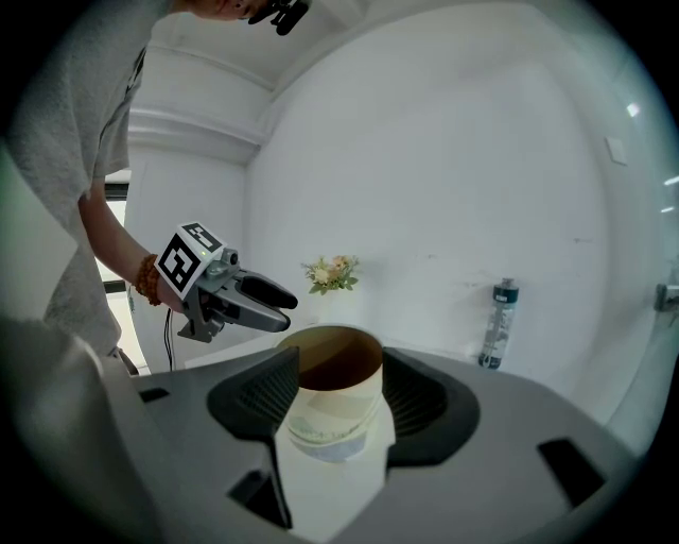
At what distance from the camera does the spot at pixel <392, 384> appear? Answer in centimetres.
8.5 centimetres
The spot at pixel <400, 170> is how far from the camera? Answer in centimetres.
49.6 centimetres
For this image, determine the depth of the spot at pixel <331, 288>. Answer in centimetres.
52.6 centimetres
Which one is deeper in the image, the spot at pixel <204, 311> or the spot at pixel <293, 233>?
The spot at pixel <293, 233>
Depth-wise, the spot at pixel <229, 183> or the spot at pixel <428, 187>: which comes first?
The spot at pixel <428, 187>
